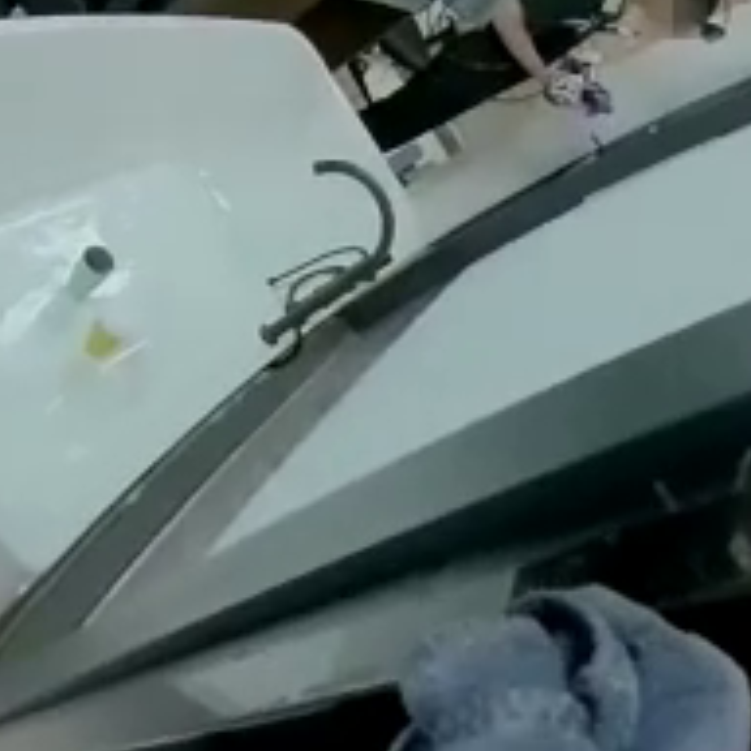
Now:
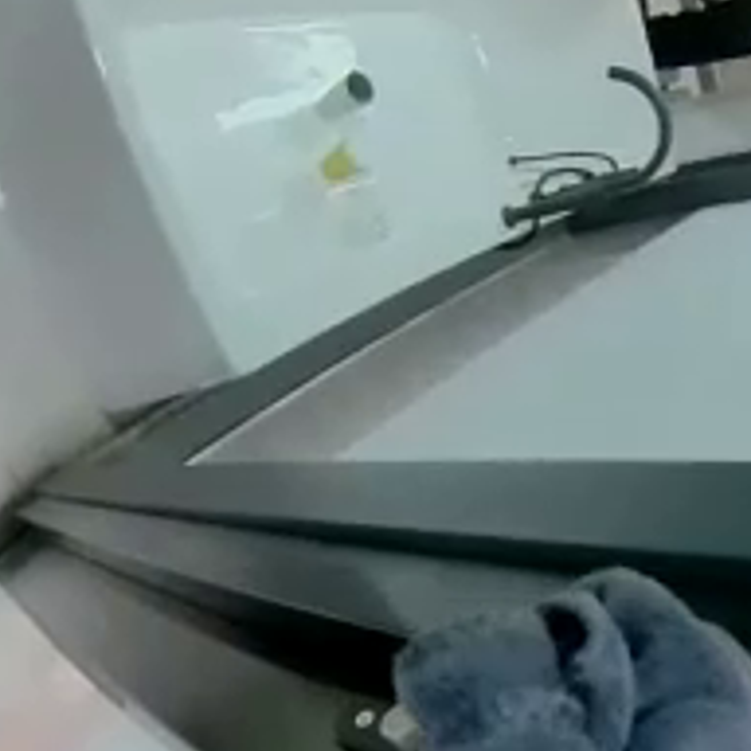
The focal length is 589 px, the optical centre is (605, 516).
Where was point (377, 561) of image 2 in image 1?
[131, 684]
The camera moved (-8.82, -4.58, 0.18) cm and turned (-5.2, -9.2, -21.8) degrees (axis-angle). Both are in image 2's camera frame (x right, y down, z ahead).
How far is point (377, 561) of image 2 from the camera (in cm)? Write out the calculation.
Match in image 1: (131, 684)
Lens distortion: too large to triangulate
Depth by eye ≈ 26.9 cm
